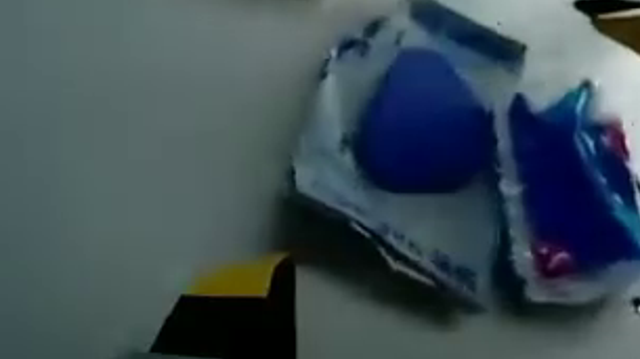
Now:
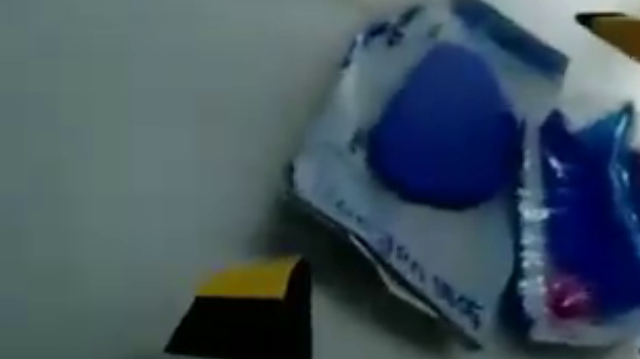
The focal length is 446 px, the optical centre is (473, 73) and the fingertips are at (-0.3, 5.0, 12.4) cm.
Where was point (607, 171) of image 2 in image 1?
[573, 143]
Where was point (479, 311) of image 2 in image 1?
[474, 278]
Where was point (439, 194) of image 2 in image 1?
[424, 182]
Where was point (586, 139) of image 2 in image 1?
[550, 117]
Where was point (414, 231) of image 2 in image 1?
[406, 216]
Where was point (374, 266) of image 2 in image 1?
[376, 247]
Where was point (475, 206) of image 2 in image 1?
[458, 189]
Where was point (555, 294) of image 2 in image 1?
[541, 258]
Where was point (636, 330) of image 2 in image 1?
[623, 283]
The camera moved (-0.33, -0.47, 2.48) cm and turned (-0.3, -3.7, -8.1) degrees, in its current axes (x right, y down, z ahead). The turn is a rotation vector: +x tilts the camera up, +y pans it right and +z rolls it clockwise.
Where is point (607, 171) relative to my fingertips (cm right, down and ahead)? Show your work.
Same point in image 1: (573, 143)
Lens distortion: too large to triangulate
Depth ~ 22.8 cm
Right of the camera ~ 7.2 cm
Down from the camera ~ 5.2 cm
Offset = (right, down, depth) - fingertips = (7.2, 5.2, 22.8) - (-0.3, 5.0, 12.4) = (7.5, 0.2, 10.4) cm
Between the fingers? no
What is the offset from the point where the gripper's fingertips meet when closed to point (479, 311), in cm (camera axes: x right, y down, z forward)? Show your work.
Same point in image 1: (474, 278)
Lens distortion: too large to triangulate
Depth ~ 17.0 cm
Right of the camera ~ 0.3 cm
Down from the camera ~ 10.1 cm
Offset = (right, down, depth) - fingertips = (0.3, 10.1, 17.0) - (-0.3, 5.0, 12.4) = (0.6, 5.1, 4.6) cm
Between the fingers? no
